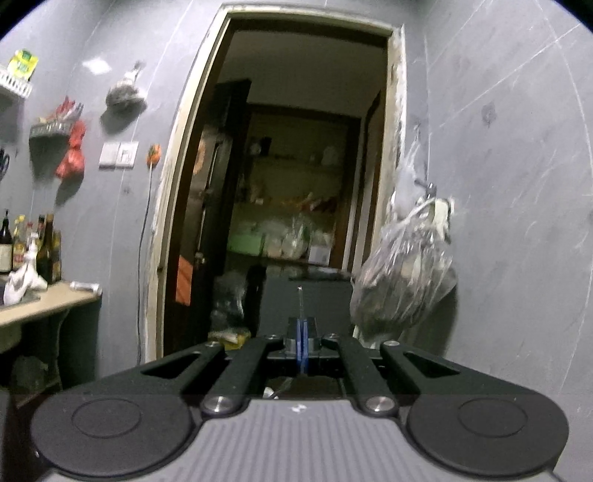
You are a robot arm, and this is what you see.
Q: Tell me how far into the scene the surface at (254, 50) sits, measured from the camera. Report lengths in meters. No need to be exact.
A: About 1.31 m from the camera.
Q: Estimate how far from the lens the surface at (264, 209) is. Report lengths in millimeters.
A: Estimated at 2063 mm.
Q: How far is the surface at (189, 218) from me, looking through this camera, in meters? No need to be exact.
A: It's 1.56 m away.
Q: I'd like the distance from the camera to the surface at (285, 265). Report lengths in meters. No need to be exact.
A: Somewhere near 2.07 m.
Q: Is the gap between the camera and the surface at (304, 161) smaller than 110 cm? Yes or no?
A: No.
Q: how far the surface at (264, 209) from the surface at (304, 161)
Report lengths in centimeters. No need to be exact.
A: Looks like 48 cm.
